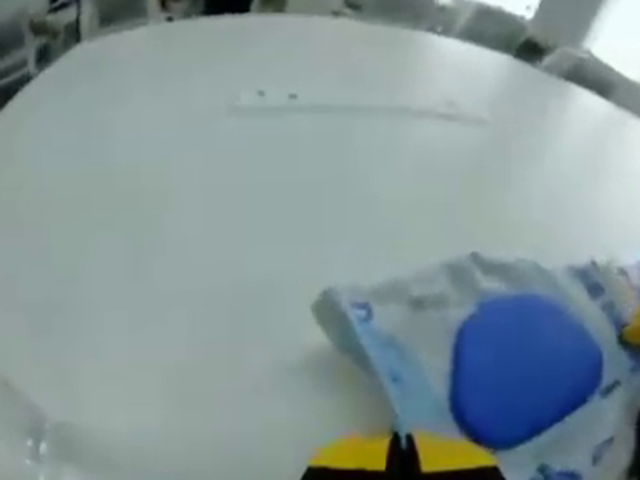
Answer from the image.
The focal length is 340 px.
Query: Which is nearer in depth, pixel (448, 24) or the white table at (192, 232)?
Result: white table at (192, 232)
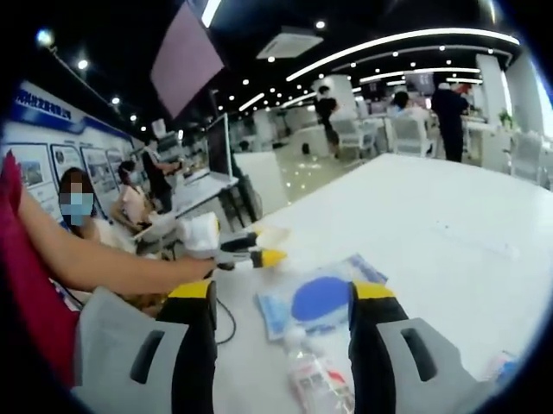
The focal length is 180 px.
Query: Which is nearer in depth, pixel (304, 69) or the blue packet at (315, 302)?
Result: blue packet at (315, 302)
